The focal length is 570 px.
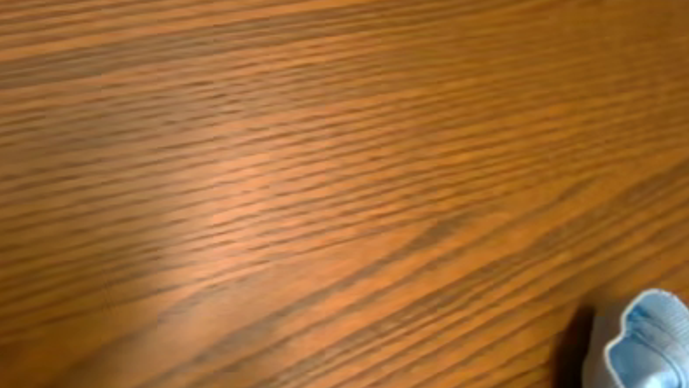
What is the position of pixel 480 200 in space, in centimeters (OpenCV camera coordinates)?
(5.8, 0.3, 24.6)

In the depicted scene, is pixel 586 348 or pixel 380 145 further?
pixel 586 348

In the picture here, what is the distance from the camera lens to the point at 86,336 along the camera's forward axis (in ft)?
0.615

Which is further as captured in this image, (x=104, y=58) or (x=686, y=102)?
(x=686, y=102)

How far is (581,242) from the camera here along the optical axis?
0.857 ft

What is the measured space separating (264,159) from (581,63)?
0.523 ft

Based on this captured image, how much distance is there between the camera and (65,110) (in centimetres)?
19.5

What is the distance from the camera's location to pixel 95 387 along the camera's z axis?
0.186 metres

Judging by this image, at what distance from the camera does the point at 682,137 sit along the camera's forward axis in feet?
0.951

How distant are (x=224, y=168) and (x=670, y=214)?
0.711 feet

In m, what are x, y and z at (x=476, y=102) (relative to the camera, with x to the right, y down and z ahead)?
(0.057, -0.039, 0.252)

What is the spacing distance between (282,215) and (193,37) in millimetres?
74

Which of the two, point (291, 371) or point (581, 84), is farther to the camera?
point (581, 84)

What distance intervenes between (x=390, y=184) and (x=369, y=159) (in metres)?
0.013

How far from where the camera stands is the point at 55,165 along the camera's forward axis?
0.192 meters

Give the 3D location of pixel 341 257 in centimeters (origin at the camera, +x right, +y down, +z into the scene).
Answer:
(-0.1, 2.5, 22.2)

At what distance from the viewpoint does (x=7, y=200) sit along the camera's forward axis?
0.608 ft

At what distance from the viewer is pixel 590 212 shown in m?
0.265

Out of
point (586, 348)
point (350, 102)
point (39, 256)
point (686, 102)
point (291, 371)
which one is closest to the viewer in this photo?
point (39, 256)

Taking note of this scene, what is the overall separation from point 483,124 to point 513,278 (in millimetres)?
68

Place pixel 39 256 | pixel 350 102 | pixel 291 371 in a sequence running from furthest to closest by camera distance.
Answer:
pixel 350 102, pixel 291 371, pixel 39 256

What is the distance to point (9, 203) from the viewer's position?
0.608 ft

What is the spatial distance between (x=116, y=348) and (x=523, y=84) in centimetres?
20.2
